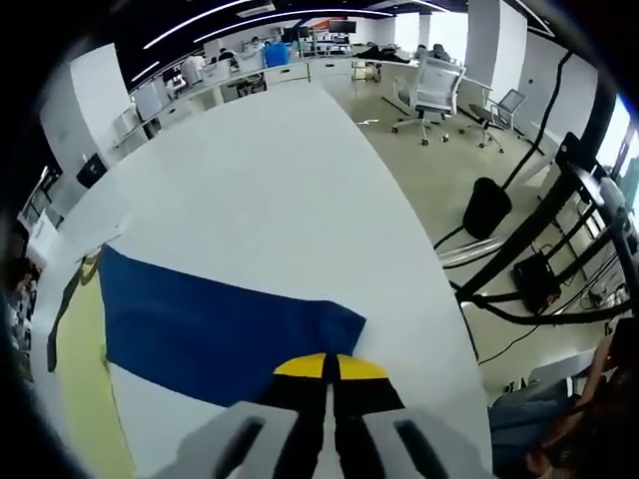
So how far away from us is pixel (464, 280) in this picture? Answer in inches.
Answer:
Roughly 37 inches from the viewpoint.
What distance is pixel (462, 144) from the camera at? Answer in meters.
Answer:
That's 1.63 meters.
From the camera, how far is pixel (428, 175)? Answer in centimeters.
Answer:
Close to 134 centimeters.
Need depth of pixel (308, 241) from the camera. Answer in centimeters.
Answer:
It's about 19 centimeters away.
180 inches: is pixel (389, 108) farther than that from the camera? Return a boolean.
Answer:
False
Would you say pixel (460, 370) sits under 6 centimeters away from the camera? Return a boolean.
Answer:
False
